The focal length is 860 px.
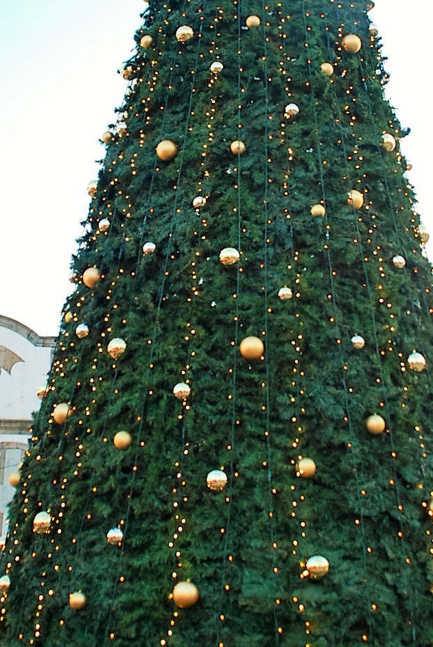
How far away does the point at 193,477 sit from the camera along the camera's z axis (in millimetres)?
5569

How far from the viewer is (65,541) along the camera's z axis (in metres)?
5.83

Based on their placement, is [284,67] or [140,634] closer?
[140,634]

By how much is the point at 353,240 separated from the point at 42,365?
54.0 ft

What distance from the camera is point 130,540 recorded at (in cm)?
560

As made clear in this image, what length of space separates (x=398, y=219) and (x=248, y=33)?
73.4 inches

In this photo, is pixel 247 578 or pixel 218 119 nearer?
pixel 247 578

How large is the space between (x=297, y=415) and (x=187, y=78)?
9.17 ft

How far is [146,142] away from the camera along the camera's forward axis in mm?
6623

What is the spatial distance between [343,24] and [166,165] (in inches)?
74.3

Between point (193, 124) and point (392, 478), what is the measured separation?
9.61 ft

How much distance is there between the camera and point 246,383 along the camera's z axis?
18.8 feet

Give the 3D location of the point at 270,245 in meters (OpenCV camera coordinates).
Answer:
(0.38, -0.56, 6.05)

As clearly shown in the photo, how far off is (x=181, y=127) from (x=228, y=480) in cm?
270

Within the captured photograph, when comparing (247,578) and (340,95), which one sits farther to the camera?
(340,95)

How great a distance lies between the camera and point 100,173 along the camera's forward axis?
6971mm

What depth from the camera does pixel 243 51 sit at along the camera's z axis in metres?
6.51

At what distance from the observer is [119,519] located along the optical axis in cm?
566

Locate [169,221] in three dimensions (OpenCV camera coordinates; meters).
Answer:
(-0.34, -0.74, 6.23)

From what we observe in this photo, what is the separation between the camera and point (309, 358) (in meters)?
5.83

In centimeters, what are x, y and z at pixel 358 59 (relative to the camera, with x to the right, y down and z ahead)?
(114, -212, 675)
